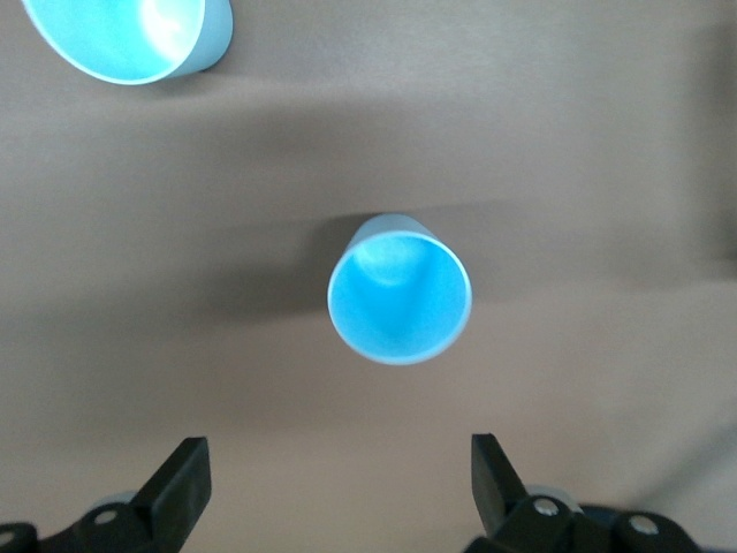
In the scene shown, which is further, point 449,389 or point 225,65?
point 449,389

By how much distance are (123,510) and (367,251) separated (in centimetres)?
23.4

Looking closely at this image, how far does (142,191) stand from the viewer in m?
0.31

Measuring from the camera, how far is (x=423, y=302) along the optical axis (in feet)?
0.98

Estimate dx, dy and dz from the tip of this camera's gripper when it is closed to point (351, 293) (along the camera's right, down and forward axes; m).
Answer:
(-0.002, -0.050, 0.138)

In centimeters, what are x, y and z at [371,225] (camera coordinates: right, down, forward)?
(0.0, -3.4, 28.8)

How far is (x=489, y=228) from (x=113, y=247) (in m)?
0.27

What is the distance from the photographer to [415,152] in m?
0.30

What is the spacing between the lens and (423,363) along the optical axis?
1.165 ft

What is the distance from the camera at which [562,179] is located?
30.3 cm

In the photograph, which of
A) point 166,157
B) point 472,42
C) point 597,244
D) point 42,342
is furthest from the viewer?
point 42,342

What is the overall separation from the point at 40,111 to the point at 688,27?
41.0cm

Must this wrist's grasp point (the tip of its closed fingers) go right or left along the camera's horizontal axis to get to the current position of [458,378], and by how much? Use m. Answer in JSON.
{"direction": "right", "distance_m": 0.081}

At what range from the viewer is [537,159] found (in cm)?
29.8

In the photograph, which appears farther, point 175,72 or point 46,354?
point 46,354

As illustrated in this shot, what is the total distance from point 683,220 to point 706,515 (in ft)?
0.97

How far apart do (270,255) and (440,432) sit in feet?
0.68

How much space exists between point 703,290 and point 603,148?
0.459 feet

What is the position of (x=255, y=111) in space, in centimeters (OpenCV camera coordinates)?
(-7.5, -10.8, 28.7)

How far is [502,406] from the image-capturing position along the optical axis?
1.213 feet

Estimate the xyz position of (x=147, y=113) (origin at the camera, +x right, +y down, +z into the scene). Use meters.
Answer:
(-0.145, -0.107, 0.287)

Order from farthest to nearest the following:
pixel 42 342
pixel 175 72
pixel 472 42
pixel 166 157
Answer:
pixel 42 342 > pixel 166 157 > pixel 472 42 > pixel 175 72

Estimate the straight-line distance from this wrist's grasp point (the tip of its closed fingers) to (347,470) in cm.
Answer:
25.7

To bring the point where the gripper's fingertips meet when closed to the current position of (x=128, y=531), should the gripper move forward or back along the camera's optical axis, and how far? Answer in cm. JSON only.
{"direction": "back", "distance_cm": 6.7}

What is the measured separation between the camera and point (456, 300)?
0.26m

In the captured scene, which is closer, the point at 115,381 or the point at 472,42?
the point at 472,42

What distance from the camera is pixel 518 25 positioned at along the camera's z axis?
0.27 m
